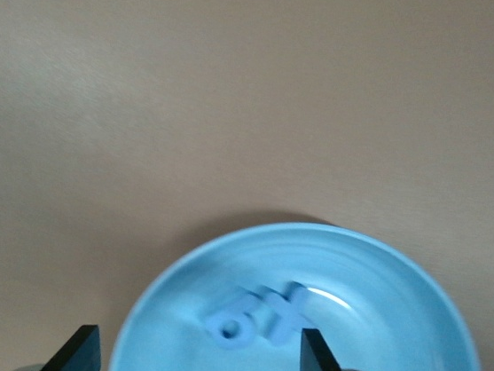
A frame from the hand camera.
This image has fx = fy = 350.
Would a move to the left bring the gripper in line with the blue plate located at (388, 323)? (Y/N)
N
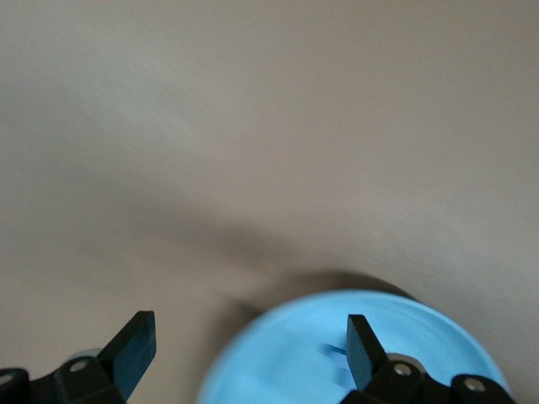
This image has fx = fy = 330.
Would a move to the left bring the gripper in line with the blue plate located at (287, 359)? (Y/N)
N
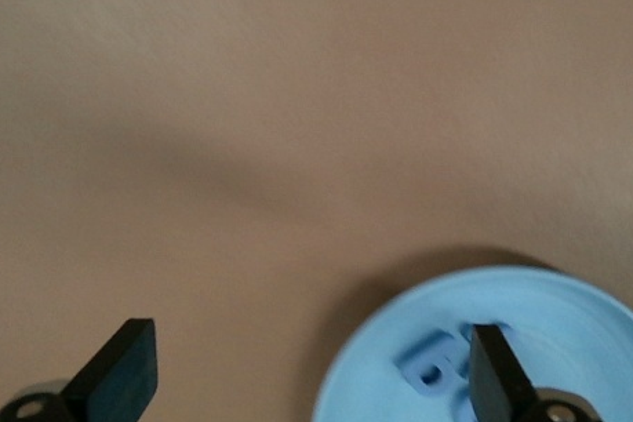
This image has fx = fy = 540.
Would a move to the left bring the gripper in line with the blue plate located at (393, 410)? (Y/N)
N
